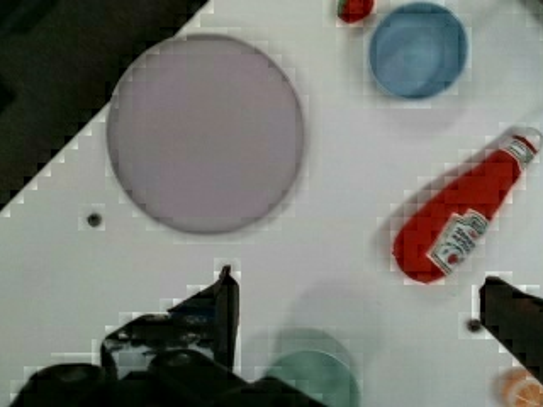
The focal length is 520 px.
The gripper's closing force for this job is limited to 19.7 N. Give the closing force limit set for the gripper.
The gripper's closing force limit is 19.7 N.

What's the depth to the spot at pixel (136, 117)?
About 54.3 centimeters.

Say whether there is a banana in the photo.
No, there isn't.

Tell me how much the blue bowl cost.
The photo can't show what the blue bowl cost.

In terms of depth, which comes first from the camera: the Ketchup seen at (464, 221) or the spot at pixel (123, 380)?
The spot at pixel (123, 380).

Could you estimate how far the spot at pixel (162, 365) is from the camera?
About 10.1 centimeters.

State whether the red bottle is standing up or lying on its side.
The red bottle is lying on its side.

